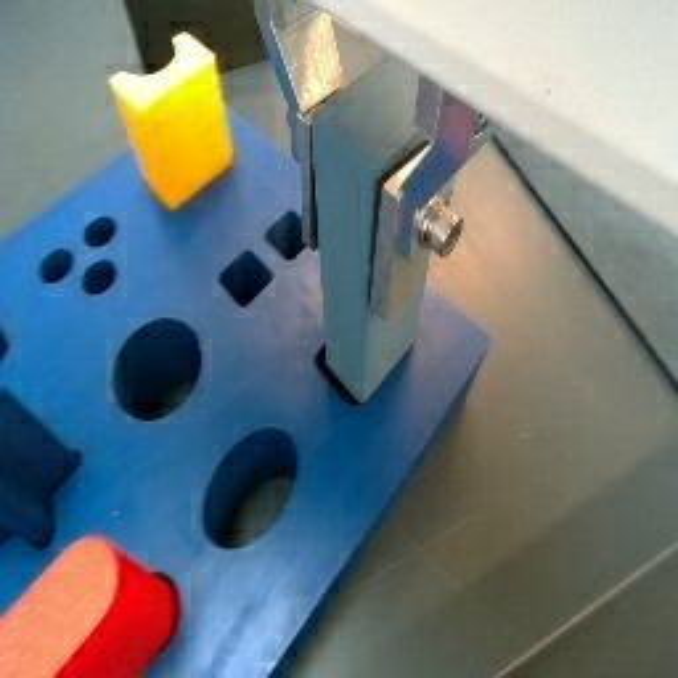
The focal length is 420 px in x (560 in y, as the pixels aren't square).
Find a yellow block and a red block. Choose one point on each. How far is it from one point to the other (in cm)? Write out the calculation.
Yellow block: at (176, 117), depth ~ 21.8 cm
Red block: at (96, 610), depth ~ 11.0 cm
Gap across the image ~ 14.5 cm
Depth gap = 21.8 - 11.0 = 10.8 cm
Total distance = sqrt(gap across the image**2 + depth gap**2) = sqrt(14.5**2 + 10.8**2) = 18.1 cm
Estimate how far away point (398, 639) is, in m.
0.196
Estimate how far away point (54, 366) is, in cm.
19.9
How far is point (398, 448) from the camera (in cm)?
18.3
